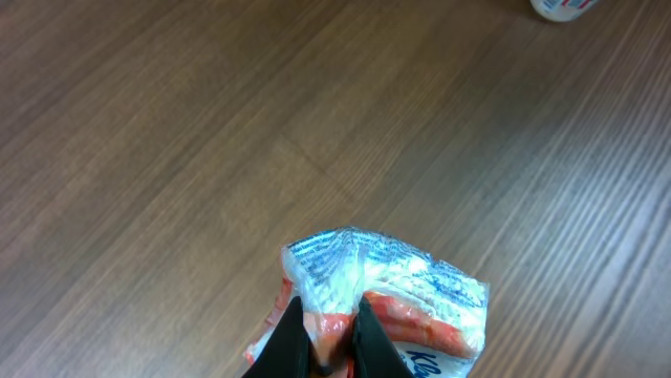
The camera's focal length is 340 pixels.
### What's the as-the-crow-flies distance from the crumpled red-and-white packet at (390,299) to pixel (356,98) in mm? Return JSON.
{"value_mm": 273}

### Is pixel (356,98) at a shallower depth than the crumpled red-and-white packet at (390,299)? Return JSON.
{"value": false}

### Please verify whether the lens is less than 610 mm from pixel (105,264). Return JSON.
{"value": true}

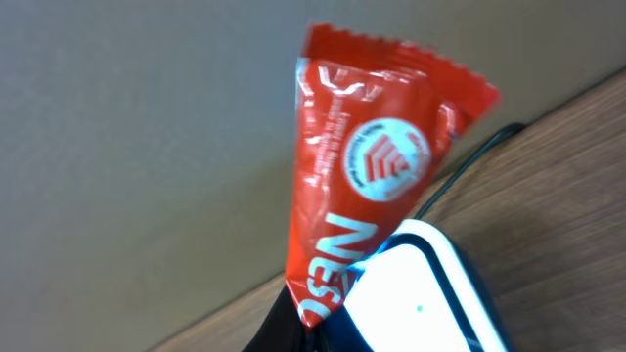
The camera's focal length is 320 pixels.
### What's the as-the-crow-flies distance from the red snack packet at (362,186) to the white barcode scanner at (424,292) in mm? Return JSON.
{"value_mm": 131}

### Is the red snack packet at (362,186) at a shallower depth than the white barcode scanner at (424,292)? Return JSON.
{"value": true}

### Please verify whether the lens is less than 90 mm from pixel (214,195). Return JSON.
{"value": false}

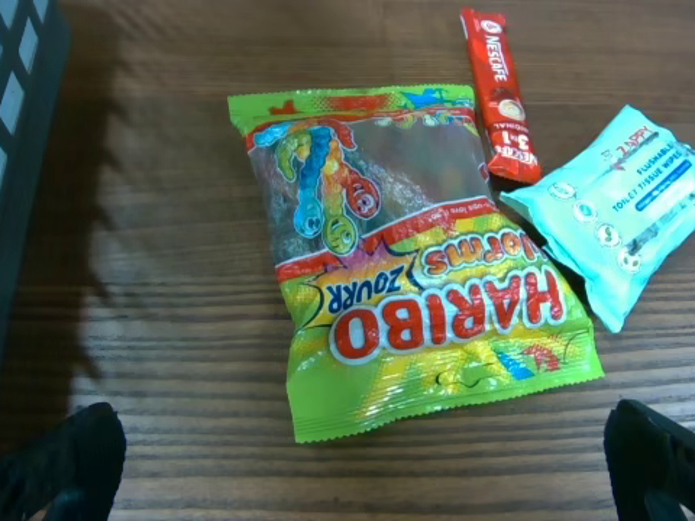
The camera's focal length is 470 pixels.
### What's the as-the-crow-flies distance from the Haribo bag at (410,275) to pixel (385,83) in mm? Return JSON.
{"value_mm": 155}

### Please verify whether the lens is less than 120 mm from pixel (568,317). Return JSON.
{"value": false}

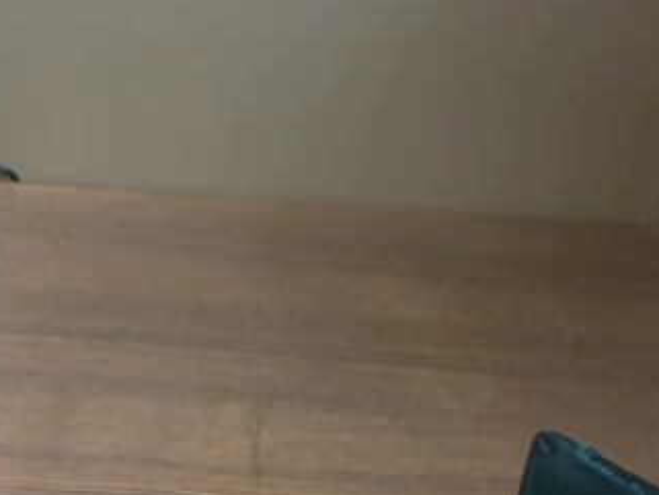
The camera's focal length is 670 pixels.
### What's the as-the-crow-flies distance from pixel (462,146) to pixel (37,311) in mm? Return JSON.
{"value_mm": 425}

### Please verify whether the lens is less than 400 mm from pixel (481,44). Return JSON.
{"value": false}

